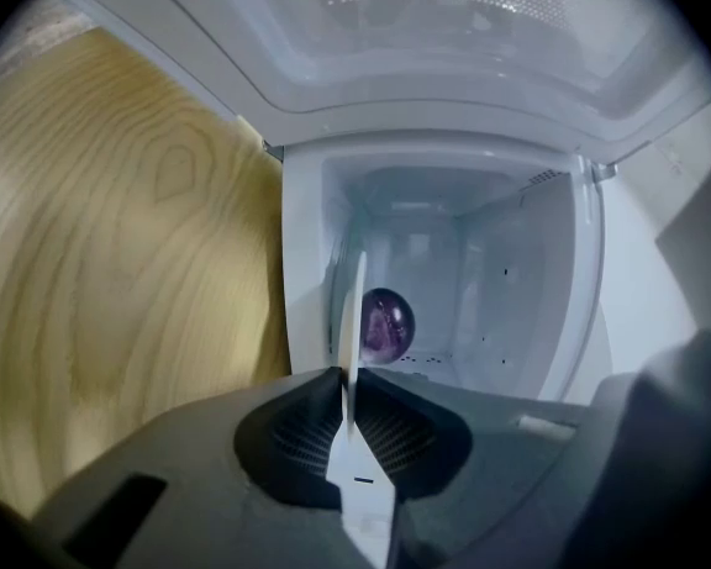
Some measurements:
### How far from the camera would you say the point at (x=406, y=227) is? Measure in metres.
0.339 m

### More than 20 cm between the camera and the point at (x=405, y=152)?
no

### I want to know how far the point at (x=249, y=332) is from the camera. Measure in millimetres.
115 mm

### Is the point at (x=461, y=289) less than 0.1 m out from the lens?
no

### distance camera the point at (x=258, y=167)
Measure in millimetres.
109 mm

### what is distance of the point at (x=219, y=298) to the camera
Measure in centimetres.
9.1 cm

